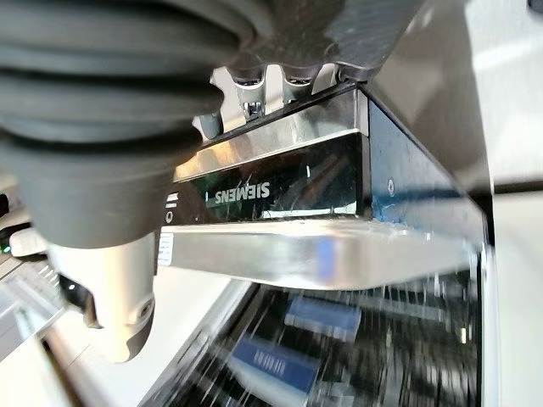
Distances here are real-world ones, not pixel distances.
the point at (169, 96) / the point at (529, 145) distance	861 millimeters
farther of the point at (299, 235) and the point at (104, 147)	the point at (299, 235)
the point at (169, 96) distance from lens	66 millimeters
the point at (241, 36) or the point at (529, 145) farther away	the point at (529, 145)
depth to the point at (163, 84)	65 millimeters
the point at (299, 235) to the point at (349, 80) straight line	72 millimeters
